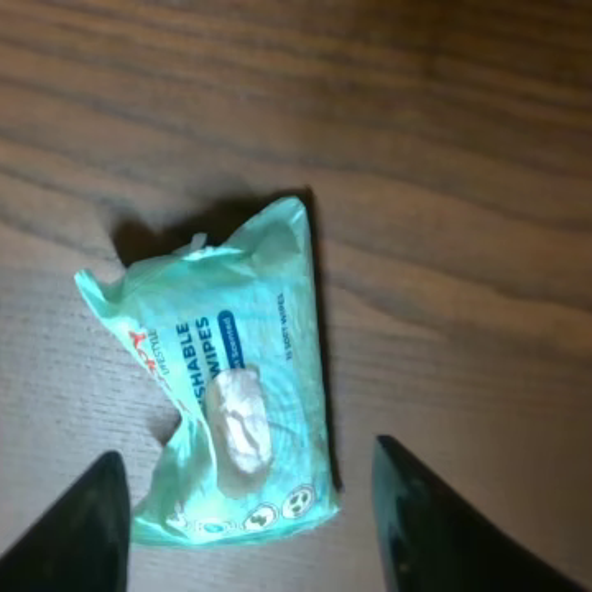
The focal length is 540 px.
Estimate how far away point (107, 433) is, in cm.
21.2
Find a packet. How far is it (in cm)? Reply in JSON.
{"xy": [209, 306], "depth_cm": 15.5}
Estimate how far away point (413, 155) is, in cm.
16.8
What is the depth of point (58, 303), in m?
0.19
